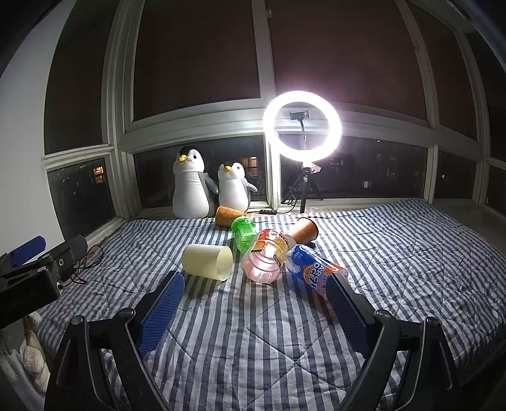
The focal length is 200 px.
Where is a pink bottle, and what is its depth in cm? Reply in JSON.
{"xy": [264, 259], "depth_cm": 36.0}
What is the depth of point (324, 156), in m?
0.622
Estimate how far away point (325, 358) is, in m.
0.213
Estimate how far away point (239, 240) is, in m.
0.475
